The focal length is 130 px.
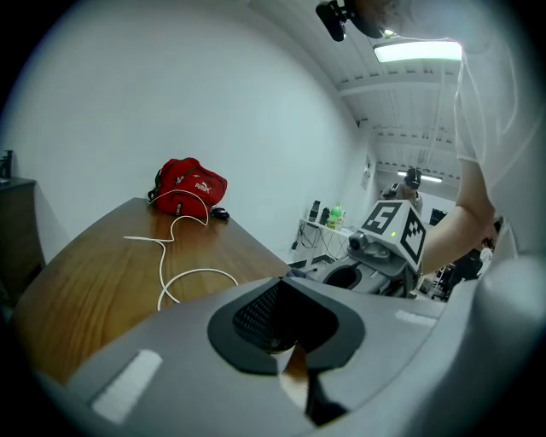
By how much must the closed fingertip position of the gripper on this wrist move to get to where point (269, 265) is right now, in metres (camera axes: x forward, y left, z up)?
(0.264, 0.029, -0.093)

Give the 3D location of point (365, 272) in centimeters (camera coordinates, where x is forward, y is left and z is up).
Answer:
(13.7, -11.3, -7.1)

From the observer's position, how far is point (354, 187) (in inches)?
83.03

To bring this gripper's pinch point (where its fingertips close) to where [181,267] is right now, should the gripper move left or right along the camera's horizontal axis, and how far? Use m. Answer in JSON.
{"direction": "left", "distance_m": 0.220}

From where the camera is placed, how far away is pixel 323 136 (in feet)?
4.777

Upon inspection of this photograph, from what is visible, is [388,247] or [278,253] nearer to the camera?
[388,247]

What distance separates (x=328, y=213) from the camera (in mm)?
1460

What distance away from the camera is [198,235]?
413 millimetres

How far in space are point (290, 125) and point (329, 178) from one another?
3.179 feet

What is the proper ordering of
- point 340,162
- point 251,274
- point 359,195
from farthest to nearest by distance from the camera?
point 359,195 > point 340,162 > point 251,274

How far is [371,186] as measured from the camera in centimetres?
260.9

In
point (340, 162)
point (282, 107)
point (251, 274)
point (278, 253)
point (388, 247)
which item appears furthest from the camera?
point (340, 162)

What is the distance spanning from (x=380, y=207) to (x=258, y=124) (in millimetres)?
1098

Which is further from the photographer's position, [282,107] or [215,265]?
[282,107]

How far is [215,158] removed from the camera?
81.0cm

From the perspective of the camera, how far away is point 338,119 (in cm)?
157.1

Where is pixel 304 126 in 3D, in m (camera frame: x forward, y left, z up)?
(1.222, -0.312, 0.979)

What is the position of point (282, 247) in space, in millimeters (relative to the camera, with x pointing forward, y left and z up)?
(1510, -78, -365)

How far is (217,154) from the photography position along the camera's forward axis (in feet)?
2.669

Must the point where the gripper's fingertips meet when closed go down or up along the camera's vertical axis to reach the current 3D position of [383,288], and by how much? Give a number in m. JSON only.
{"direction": "down", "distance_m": 0.031}

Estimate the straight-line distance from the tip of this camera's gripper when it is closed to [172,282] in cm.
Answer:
23.0

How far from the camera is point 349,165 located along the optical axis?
2.072 m

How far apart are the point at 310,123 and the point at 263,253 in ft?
4.974

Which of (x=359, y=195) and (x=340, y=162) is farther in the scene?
(x=359, y=195)

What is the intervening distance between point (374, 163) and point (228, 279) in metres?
3.618

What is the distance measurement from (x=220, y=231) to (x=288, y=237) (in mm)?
1103

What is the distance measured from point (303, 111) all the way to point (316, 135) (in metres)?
0.334
